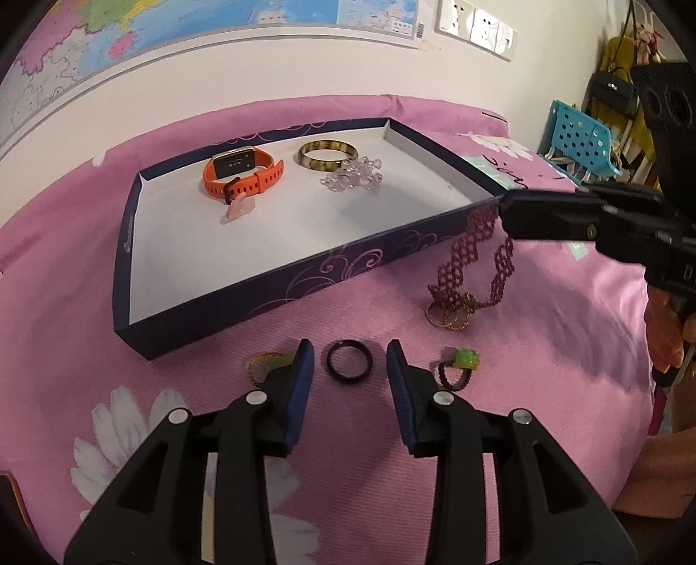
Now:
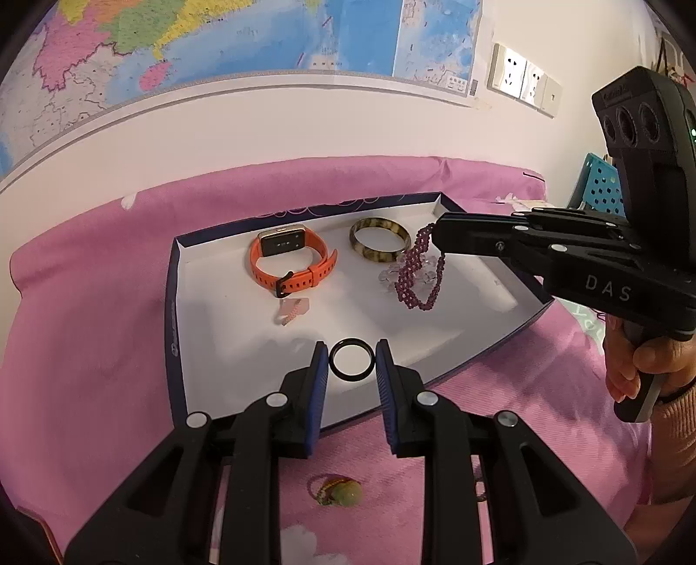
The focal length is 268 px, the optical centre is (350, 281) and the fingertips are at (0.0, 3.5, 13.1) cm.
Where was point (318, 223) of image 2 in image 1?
[268, 147]
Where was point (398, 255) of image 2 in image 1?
[343, 164]
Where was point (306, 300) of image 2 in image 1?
[252, 201]
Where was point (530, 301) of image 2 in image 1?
[486, 199]
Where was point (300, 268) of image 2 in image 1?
[247, 175]
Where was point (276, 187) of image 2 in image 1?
[232, 128]
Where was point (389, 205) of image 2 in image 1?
[337, 129]
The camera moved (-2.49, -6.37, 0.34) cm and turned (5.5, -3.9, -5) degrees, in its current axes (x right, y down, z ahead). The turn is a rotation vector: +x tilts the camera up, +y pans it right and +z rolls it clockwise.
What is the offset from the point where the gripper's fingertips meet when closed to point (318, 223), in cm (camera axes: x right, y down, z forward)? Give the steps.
Match in image 1: (268, 147)
Lens distortion: too large to triangulate
Depth ≈ 25.8 cm
Right of the camera ≈ -3.2 cm
Down from the camera ≈ -5.7 cm
From the fingertips = (right, down, depth) − fingertips = (-3.2, -5.7, 25.8) − (0.0, 3.5, 13.1) = (-3.2, -9.2, 12.7) cm
Between the fingers? no
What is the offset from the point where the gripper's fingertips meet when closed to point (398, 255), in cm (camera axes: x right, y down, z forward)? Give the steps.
Match in image 1: (343, 164)
Lens distortion: too large to triangulate
Depth ≈ 24.2 cm
Right of the camera = (x − centre x) × depth / focal length = (398 − 350) × 24.2 / 268 = 4.3 cm
Down from the camera = (y − centre y) × depth / focal length = (255 − 281) × 24.2 / 268 = -2.3 cm
From the fingertips = (right, down, depth) − fingertips = (4.3, -2.3, 24.2) − (0.0, 3.5, 13.1) = (4.3, -5.8, 11.1) cm
Between the fingers? no
